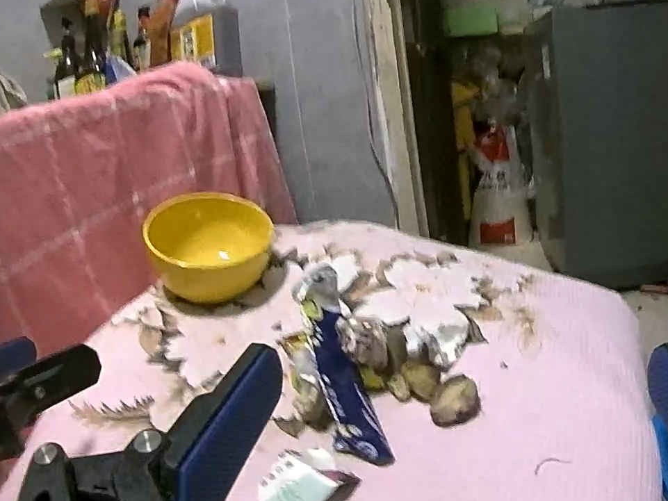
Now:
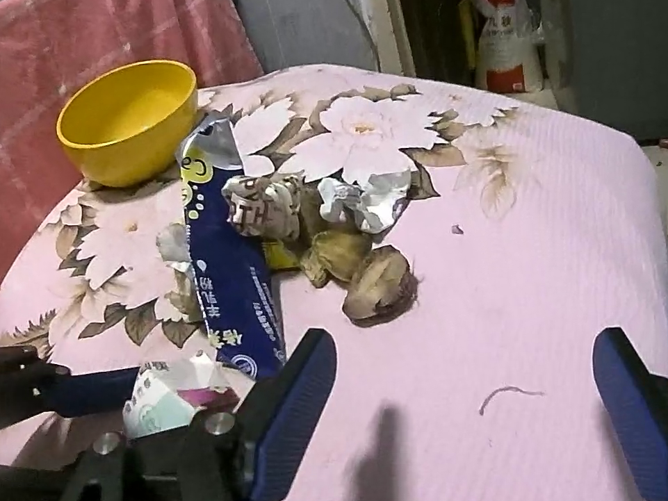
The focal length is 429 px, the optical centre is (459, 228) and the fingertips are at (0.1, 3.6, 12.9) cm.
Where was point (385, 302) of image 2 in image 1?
[464, 410]
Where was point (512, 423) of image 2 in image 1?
[556, 479]
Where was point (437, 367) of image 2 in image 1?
[503, 450]
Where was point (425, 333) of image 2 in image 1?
[491, 430]
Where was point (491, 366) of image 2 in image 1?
[538, 448]
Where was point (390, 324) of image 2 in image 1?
[465, 425]
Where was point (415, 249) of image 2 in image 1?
[477, 377]
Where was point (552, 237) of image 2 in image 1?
[569, 371]
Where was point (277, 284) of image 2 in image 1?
[370, 398]
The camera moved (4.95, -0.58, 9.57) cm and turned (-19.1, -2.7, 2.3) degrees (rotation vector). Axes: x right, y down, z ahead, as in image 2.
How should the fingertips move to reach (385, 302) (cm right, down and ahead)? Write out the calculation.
In image 1: (464, 410)
Lens distortion: small
Without the rotation = (464, 410) rotated by (19.1, 2.7, -2.3) degrees = (487, 257)
Disparity in x = 487 − 385 = 102 px
Pixels from centre = 487 − 459 = 28 px
Depth = (focal length × move right − pixels from centre × move ahead) ÷ disparity = (429 × 4.95 − 28 × 9.57) ÷ 102 = (2123.55 − 267.96) ÷ 102 = 1855.59 ÷ 102 = 18.2 cm
Right of the camera = (x − centre x) × depth ÷ focal length = (385 − 459) × 18.2 ÷ 429 = -3.1 cm
Down from the camera = (y − centre y) × depth ÷ focal length = (302 − 228) × 18.2 ÷ 429 = 3.1 cm
Offset = (right, down, depth) − fingertips = (-3.1, 3.1, 18.2) − (0.1, 3.6, 12.9) = (-3.2, -0.5, 5.3) cm
If I closed now, would that point be between the fingertips? no
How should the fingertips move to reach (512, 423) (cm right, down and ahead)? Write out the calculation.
In image 1: (556, 479)
Lens distortion: too large to triangulate
Depth by eye ≈ 14.0 cm
Right of the camera ≈ 1.9 cm
Down from the camera ≈ 6.9 cm
Offset = (right, down, depth) − fingertips = (1.9, 6.9, 14.0) − (0.1, 3.6, 12.9) = (1.8, 3.3, 1.1) cm
If I closed now, would that point be between the fingertips? no
